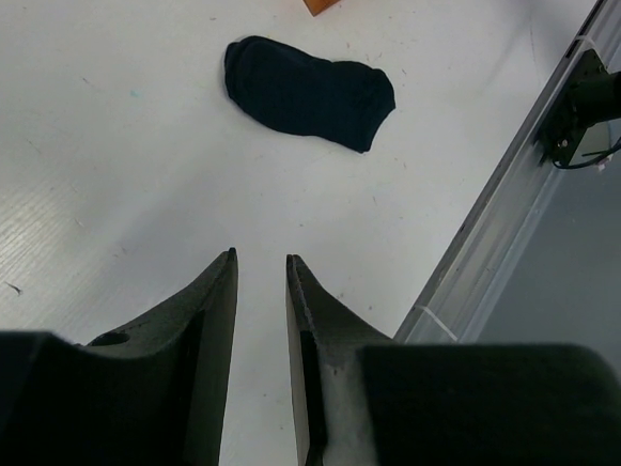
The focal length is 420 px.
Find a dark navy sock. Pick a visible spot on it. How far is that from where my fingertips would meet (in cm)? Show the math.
Where the fingertips would meet: pixel (260, 262), depth: about 14.9 cm
Dark navy sock: pixel (296, 92), depth: about 40.2 cm
Ahead = object depth - fingertip depth = 40.2 - 14.9 = 25.3 cm
Right of the fingertips: about 2.4 cm
Down from the fingertips: about -13.3 cm
Straight-line distance = sqrt(ahead^2 + right^2 + down^2) = sqrt(25.3^2 + 2.4^2 + (-13.3)^2) = 28.7 cm
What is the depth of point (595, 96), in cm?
56.3
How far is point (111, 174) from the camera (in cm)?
33.5
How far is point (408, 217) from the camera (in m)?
0.470
